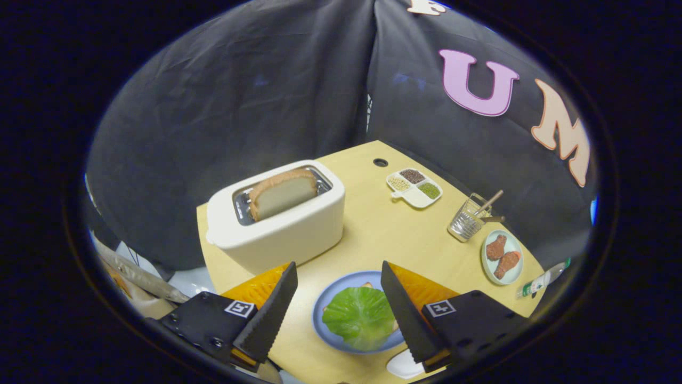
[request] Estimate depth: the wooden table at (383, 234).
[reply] 402 mm.
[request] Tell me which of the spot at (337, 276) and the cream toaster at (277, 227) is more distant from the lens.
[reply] The spot at (337, 276).
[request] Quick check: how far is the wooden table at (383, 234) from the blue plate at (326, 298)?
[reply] 216 mm.
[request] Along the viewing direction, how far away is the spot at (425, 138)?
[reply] 625 mm.
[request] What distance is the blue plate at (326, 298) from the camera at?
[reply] 259 mm.
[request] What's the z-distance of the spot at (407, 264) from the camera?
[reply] 346 mm.
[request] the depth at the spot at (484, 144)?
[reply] 435 mm.
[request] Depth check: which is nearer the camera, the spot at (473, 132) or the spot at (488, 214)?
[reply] The spot at (488, 214).
